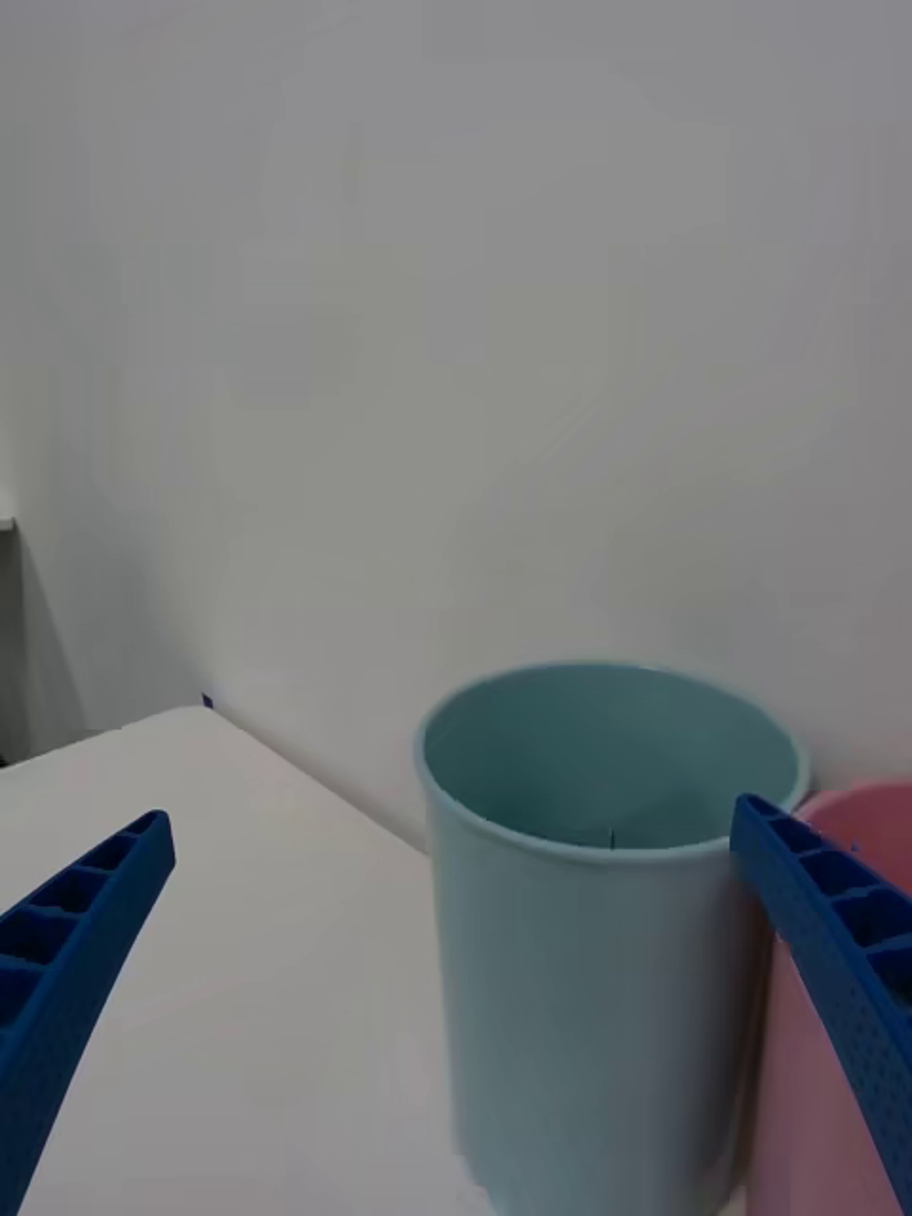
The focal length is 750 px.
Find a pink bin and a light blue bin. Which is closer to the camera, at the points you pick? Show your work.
Pink bin: pixel (812, 1142), depth ≈ 21.8 cm
Light blue bin: pixel (599, 956), depth ≈ 27.0 cm
Comparison: 21.8 < 27.0
Closer to the camera: pink bin
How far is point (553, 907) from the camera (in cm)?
26.7
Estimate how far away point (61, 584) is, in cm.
125.8
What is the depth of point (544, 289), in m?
0.40
